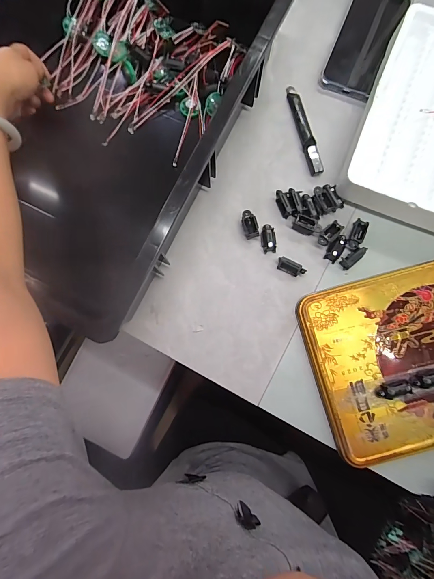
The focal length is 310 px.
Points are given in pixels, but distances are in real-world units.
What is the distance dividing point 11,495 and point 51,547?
0.033 m

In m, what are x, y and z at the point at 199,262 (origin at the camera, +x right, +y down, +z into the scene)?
(-0.022, -0.034, 0.386)

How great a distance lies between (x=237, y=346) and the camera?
1.216 ft

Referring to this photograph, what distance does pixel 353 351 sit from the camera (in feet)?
1.150

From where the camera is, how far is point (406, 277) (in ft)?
1.174

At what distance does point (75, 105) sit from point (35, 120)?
55 mm

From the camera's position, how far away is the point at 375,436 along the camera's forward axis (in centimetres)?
33.2

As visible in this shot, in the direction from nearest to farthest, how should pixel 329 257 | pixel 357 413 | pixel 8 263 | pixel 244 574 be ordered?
pixel 244 574 → pixel 8 263 → pixel 357 413 → pixel 329 257

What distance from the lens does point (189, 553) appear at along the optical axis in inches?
7.66

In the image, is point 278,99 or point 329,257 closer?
point 329,257

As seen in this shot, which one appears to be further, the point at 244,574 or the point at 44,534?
the point at 244,574

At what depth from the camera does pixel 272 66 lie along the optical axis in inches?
16.97

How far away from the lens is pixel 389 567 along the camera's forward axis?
66.0 centimetres

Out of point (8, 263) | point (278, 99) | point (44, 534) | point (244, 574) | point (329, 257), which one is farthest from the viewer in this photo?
point (278, 99)

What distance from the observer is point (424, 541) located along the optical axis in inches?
25.30

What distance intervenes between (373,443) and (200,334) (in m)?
0.224

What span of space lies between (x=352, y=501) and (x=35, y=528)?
0.771 m

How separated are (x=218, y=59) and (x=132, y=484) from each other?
35.10 inches

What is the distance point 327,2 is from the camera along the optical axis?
439 millimetres

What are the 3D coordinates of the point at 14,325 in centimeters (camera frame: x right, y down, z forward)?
(-15.7, 2.8, 23.7)

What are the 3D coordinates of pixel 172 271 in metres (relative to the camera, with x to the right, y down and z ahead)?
(-0.055, -0.023, 0.382)

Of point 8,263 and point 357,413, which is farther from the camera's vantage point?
point 357,413

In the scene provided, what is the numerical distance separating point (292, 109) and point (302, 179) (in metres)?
0.103
